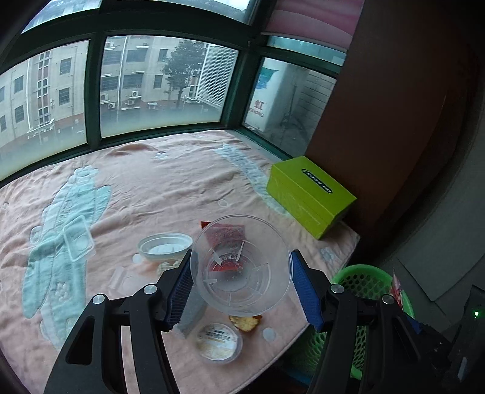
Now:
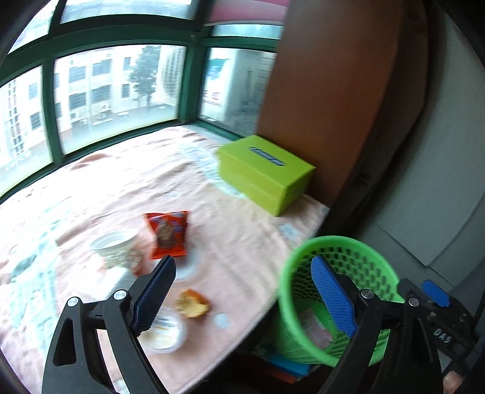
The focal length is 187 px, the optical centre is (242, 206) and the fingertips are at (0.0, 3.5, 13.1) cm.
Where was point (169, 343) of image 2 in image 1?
[224, 355]
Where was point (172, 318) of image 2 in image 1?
[227, 331]
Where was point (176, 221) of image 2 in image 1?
[234, 234]
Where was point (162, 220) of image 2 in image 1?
[220, 232]
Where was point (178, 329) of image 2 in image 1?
[233, 342]
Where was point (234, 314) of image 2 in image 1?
[280, 328]
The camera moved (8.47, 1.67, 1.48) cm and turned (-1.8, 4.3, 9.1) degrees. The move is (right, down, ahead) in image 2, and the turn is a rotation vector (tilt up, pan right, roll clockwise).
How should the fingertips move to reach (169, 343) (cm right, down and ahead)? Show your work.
In image 1: (224, 355)
Lens distortion: too large to triangulate
Depth ≈ 18.0 cm
Right of the camera ≈ -9.4 cm
Down from the camera ≈ 17.8 cm
From the fingertips = (right, down, depth) − fingertips = (-9.4, 17.8, 18.0) − (0.0, 3.5, 13.1) = (-9.4, 14.3, 4.9) cm
Between the fingers? no
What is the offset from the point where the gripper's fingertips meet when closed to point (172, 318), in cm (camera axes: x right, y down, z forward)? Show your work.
In image 1: (227, 331)
Lens distortion: too large to triangulate
Depth ≈ 20.5 cm
Right of the camera ≈ -9.4 cm
Down from the camera ≈ 15.1 cm
From the fingertips = (right, down, depth) − fingertips = (-9.4, 15.1, 20.5) − (0.0, 3.5, 13.1) = (-9.4, 11.6, 7.4) cm
Between the fingers? no
